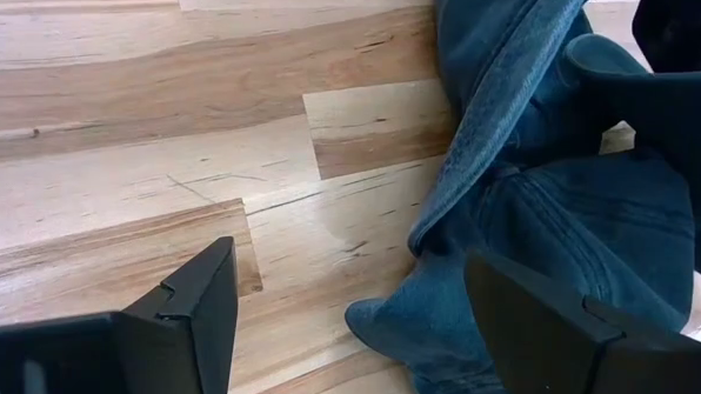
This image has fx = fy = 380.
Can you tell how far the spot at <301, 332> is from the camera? about 0.185 m
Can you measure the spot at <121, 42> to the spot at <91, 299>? about 0.108 m
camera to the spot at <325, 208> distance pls about 0.194 m
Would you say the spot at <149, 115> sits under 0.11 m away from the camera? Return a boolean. false
